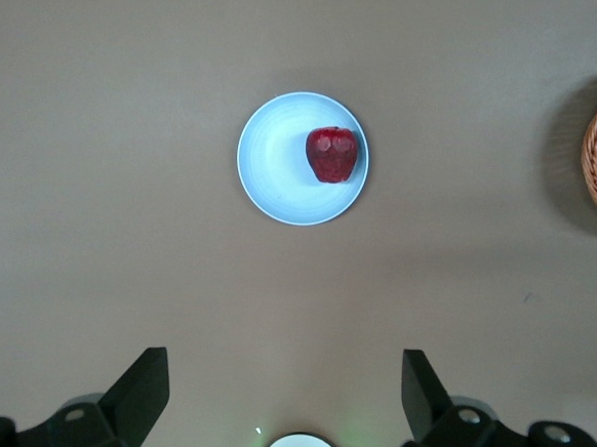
Please verify whether the lens is less than 10 inches from the spot at 547,316. Yes or no?
No.
The spot at 167,92 and the spot at 159,14: distance? Report lengths in inches.
4.5
How far into the scene is the spot at 167,92, counting from the camera? Report lengths in inches.
24.4
